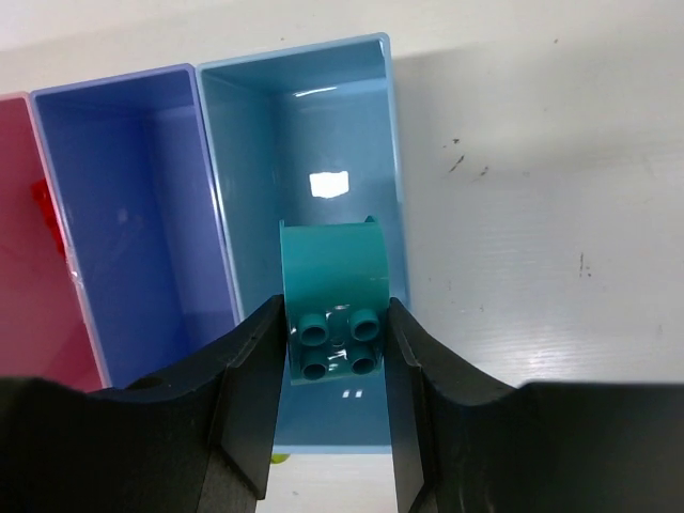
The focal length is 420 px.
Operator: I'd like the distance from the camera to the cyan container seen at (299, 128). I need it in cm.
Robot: 22.5
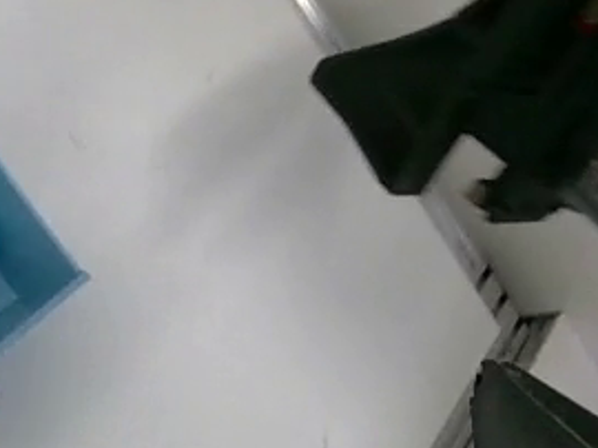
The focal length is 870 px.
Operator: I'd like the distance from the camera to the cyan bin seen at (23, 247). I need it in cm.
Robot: 43.2
